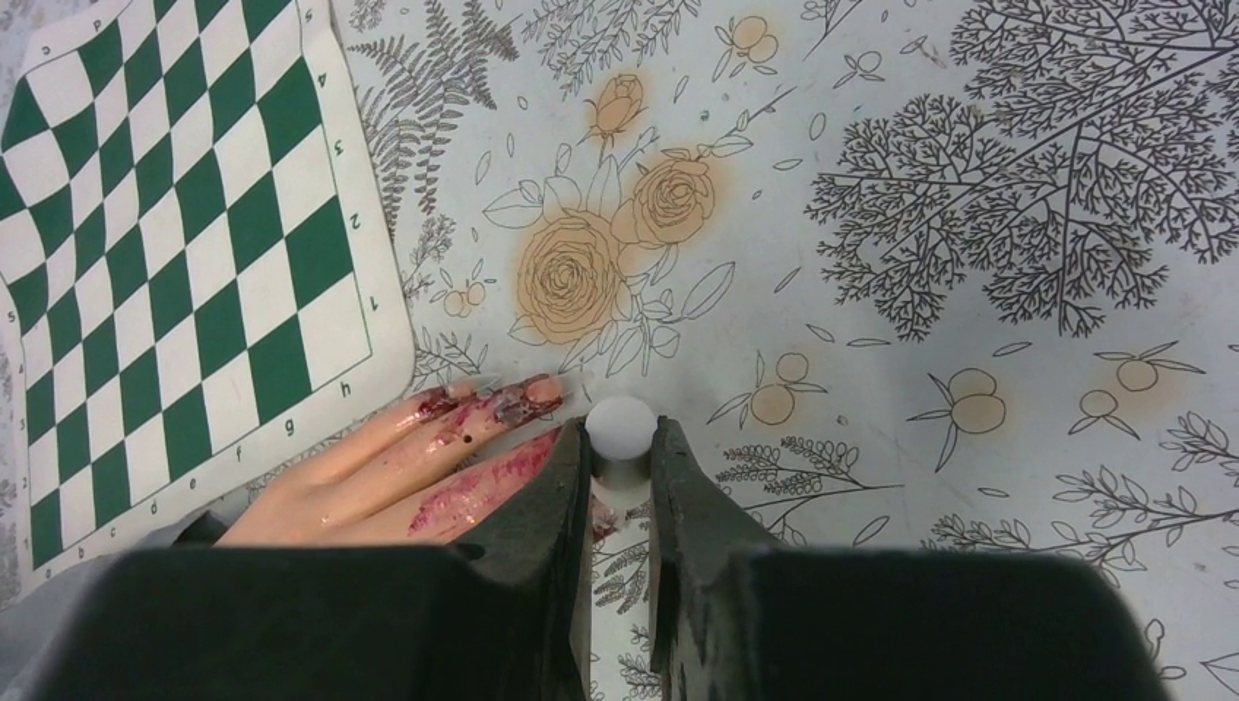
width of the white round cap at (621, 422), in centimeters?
The white round cap at (621, 422): about 1.5 cm.
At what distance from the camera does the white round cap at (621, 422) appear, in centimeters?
Looks like 13.4 cm.
